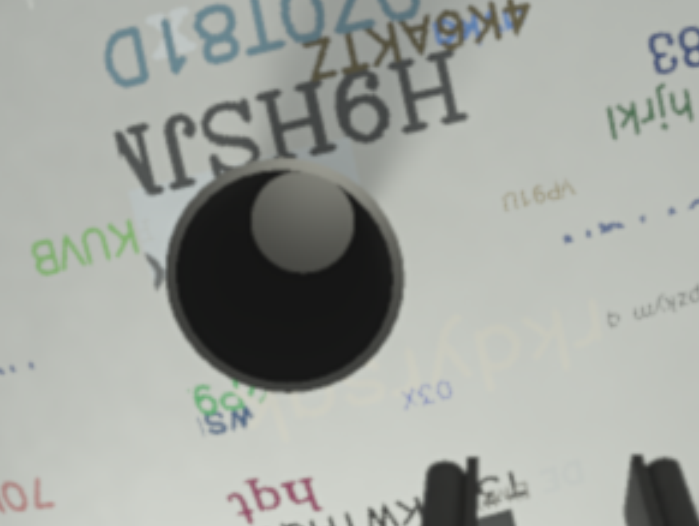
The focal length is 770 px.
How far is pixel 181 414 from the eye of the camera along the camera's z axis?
1.058 ft

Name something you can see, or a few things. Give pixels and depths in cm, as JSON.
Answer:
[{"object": "cup", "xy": [284, 275], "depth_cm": 29.8}]

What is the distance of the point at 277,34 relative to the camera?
289mm

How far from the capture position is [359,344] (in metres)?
0.219

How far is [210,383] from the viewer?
1.048ft

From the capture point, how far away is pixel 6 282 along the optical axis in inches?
12.20

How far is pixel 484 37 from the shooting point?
0.289 metres

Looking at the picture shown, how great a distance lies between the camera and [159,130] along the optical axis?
0.297 metres
